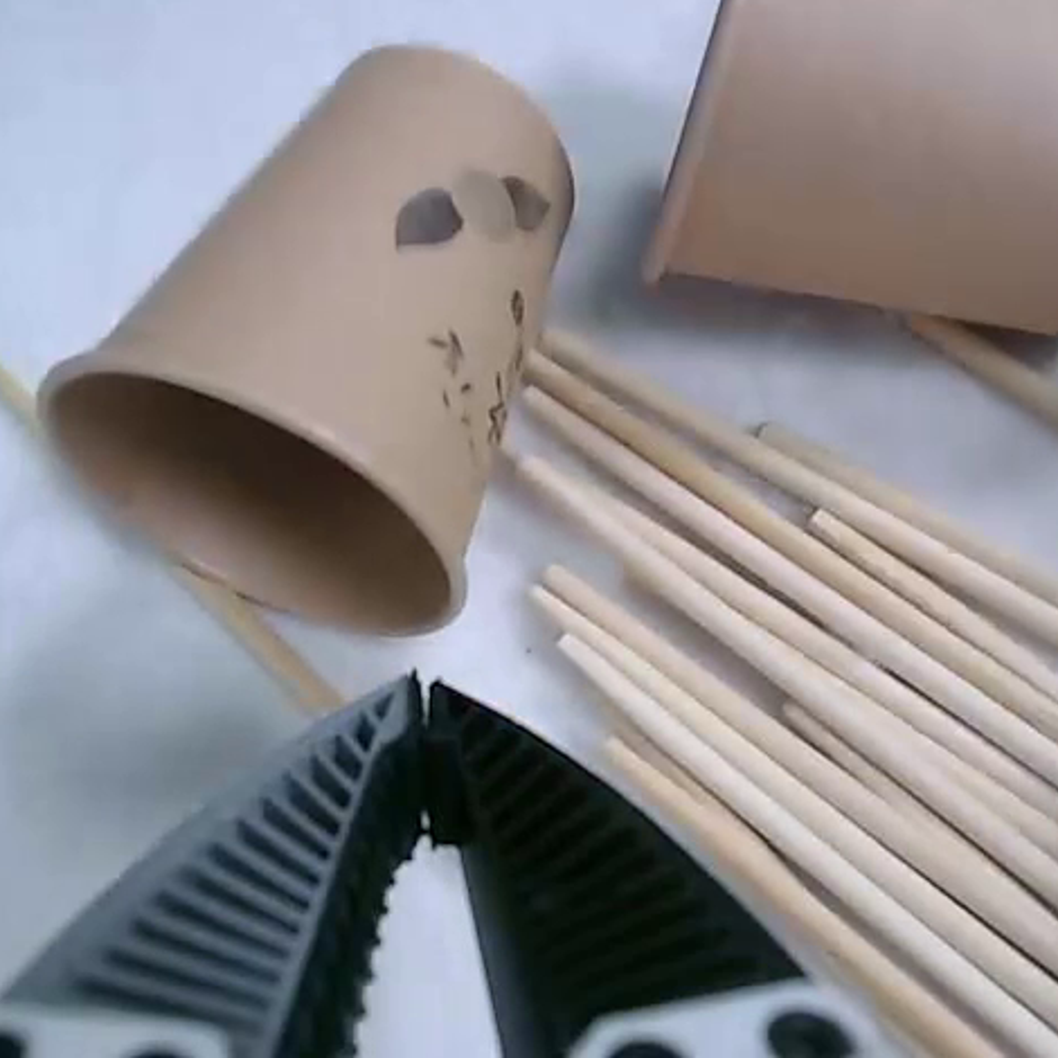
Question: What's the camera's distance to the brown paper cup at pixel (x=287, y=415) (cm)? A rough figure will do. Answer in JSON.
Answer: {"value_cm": 12}

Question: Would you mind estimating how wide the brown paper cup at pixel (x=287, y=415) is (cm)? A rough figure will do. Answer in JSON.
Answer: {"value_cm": 5}

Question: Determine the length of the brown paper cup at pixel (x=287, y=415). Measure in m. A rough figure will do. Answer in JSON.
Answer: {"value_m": 0.09}

